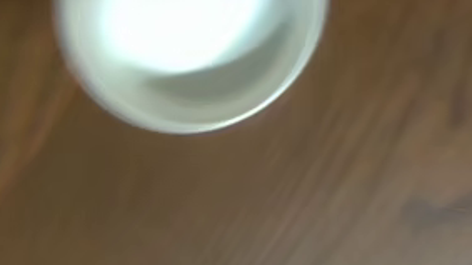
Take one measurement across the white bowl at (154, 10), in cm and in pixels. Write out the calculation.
True span ≈ 12.7 cm
Edges: (55, 10), (326, 10)
Apparent span = 326 - 55 = 271 px
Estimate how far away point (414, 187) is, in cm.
28.0
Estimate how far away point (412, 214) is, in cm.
28.2
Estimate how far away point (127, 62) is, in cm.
28.6
